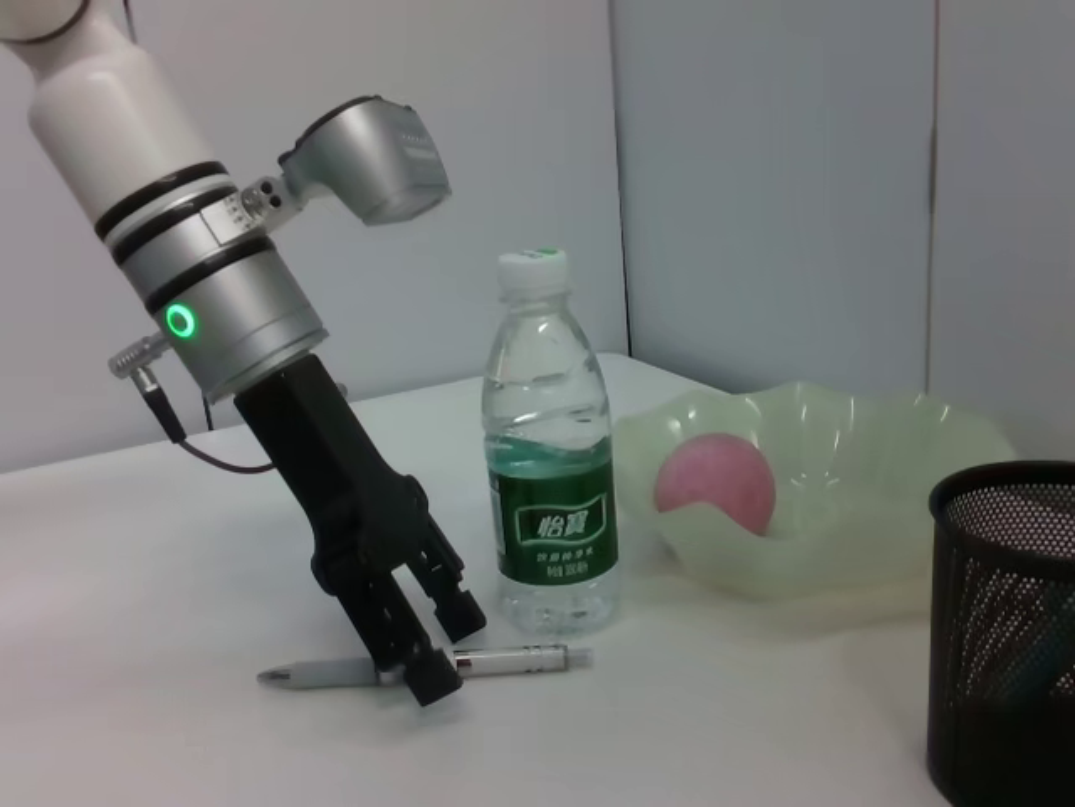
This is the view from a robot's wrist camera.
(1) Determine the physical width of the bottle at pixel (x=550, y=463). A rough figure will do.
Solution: 6 cm.
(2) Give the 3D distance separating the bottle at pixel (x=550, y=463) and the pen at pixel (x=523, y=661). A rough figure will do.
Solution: 9 cm.
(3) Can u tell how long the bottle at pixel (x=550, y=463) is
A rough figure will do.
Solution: 18 cm.
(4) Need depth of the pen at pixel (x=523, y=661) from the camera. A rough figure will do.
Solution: 45 cm.
